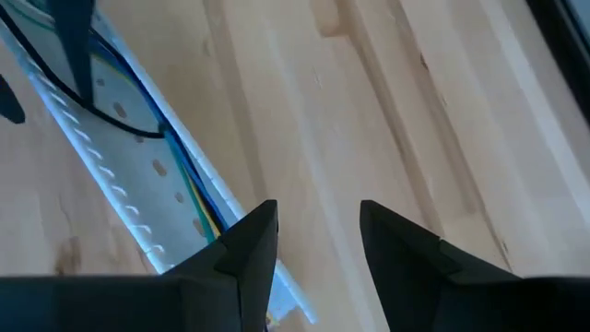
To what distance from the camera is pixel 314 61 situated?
0.800ft

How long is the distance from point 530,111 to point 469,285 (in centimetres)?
29.7

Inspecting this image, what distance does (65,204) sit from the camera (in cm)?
19.0

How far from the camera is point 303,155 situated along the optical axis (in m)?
0.225

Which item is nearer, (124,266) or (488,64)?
(124,266)

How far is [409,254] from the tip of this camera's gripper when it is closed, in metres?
0.042

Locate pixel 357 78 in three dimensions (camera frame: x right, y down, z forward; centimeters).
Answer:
(5.3, -7.3, 24.7)

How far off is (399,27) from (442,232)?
18.1 cm

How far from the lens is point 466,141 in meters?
0.252

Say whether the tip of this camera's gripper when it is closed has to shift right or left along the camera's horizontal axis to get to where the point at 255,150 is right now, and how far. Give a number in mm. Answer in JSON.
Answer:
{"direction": "left", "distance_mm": 38}

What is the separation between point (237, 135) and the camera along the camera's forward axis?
219 millimetres

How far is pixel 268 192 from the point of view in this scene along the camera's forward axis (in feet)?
0.702

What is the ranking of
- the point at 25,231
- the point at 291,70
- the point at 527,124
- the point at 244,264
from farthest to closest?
the point at 527,124 > the point at 291,70 > the point at 25,231 > the point at 244,264

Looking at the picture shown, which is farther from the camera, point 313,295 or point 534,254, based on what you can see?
point 534,254

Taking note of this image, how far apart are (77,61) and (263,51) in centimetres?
12.6

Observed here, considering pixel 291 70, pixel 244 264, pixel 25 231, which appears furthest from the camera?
pixel 291 70

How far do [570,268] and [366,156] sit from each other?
193 millimetres

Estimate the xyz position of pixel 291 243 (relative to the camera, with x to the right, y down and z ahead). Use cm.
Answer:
(-0.1, 5.3, 20.8)

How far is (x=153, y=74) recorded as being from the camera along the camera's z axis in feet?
0.718

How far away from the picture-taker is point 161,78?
21.9 centimetres

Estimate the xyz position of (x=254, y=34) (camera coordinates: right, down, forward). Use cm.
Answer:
(-3.1, -10.7, 24.0)

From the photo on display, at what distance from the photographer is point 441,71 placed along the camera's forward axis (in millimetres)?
263

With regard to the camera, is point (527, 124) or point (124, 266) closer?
point (124, 266)

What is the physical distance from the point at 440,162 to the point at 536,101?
0.411 ft

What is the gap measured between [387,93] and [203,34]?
15.6cm

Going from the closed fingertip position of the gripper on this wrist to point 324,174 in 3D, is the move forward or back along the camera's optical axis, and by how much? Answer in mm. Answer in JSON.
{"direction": "forward", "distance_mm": 115}

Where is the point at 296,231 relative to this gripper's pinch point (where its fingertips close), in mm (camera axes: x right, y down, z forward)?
(-8, 27, 102)
